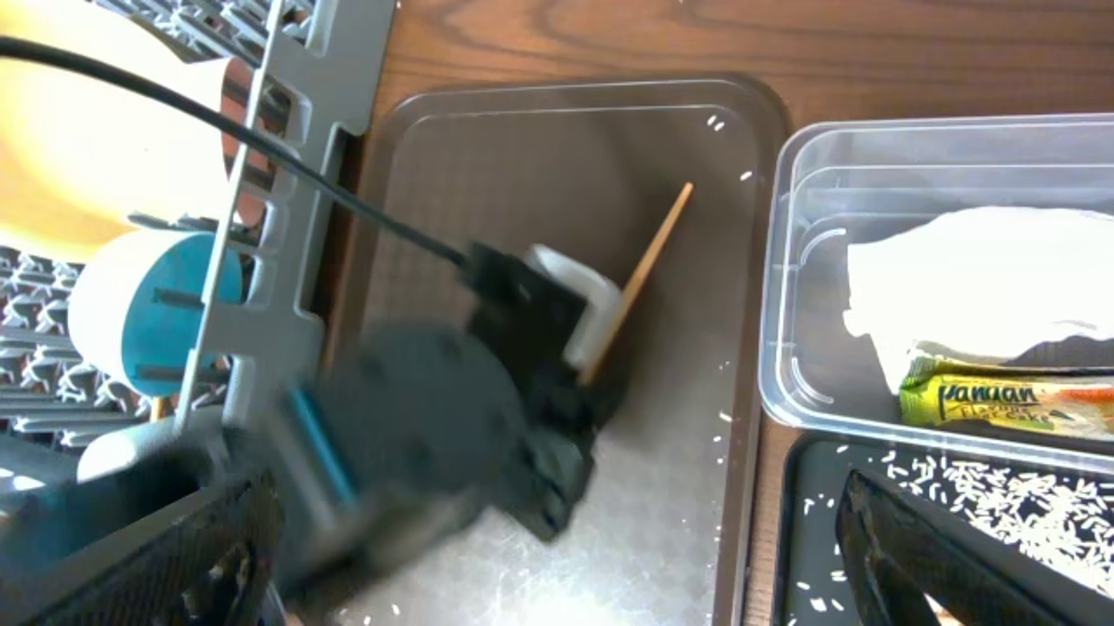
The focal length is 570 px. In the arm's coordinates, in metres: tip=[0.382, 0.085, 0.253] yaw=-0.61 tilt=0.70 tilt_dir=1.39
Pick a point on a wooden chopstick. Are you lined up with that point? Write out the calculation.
Wooden chopstick: pixel (644, 272)
Where the gripper would land if lowered straight down: (697, 450)
Gap right in the image: about -0.028 m
Gap up in the image: about 0.110 m
Image right, in the arm's axes = (cos(yaw), sin(yaw)) = (cos(-0.61), sin(-0.61)) = (0.820, -0.573)
Image up, in the arm's axes = (-sin(yaw), cos(yaw)) = (0.573, 0.820)
Move = gap right * image right + gap up * image up = -0.028 * (0.820, -0.573) + 0.110 * (0.573, 0.820) = (0.040, 0.106) m
New position = tip + move = (0.382, 0.085) + (0.040, 0.106) = (0.422, 0.191) m
Distance to move = sqrt(0.040^2 + 0.106^2) = 0.113 m
Lined up (within 0.02 m)? 0.113 >= 0.02, so no
